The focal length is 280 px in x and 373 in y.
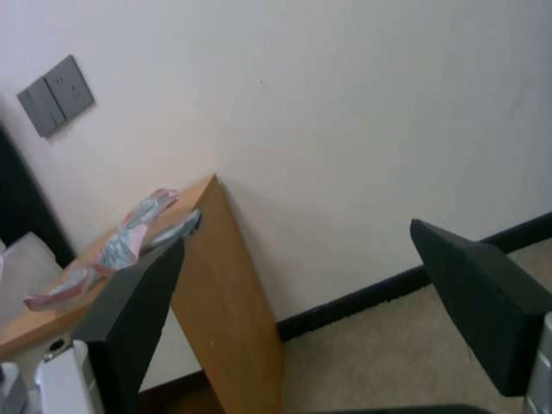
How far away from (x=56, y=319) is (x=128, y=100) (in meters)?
0.404

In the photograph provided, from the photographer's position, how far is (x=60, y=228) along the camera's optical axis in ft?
2.585

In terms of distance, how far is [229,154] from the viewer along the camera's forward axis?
69.5 cm

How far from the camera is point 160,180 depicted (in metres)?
0.728

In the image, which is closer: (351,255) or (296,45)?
(296,45)

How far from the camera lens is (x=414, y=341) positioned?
671mm

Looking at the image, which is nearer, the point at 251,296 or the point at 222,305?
the point at 222,305

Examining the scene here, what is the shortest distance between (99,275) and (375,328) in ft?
2.104

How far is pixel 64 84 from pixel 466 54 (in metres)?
0.916

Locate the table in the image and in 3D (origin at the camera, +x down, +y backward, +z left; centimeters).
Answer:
(230, 300), at (15.1, -60.6, 10.1)

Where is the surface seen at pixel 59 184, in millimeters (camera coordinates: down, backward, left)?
(-46, -750, 589)

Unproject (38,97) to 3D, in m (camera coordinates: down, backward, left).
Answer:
(-0.201, -0.676, 0.583)

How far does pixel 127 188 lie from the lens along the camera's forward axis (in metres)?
0.741

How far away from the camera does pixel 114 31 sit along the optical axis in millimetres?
627

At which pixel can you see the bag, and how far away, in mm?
(118,246), 452 mm

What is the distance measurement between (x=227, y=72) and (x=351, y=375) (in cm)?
61.7

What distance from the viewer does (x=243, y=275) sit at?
0.705 m

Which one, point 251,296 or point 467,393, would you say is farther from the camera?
point 251,296

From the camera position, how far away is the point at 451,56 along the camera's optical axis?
59.2 centimetres
